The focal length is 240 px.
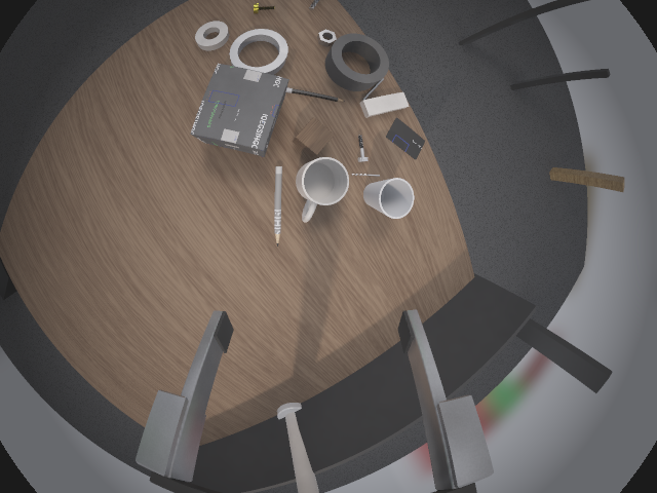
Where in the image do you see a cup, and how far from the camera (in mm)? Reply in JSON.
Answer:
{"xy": [391, 197], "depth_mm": 439}

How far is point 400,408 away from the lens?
0.421 m

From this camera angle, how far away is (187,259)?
398mm

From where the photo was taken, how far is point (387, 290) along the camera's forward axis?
53.0 centimetres

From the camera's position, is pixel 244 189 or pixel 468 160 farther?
pixel 468 160

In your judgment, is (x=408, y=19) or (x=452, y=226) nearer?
(x=452, y=226)

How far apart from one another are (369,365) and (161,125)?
72.5 cm

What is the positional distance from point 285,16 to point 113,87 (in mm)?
379

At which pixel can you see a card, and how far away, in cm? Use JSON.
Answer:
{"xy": [406, 138], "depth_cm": 44.3}

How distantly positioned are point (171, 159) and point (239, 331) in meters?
0.371

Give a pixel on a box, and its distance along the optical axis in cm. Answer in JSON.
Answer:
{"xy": [239, 109], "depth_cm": 28.0}

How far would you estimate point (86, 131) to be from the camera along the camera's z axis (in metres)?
0.263

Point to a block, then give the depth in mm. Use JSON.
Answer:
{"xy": [384, 104], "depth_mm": 396}

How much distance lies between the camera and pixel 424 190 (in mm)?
487

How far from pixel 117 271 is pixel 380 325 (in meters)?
0.620

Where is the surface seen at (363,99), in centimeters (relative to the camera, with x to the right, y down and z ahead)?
(6.9, -28.6, 39.6)

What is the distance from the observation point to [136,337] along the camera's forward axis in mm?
402

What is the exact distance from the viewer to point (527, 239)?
197.3cm

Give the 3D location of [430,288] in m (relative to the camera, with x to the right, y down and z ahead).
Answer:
(0.262, 0.107, 0.566)

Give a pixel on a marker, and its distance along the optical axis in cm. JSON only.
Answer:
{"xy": [277, 202], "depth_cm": 40.6}

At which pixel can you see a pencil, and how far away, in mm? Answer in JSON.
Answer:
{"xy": [313, 95], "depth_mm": 370}

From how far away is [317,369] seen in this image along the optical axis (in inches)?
21.45
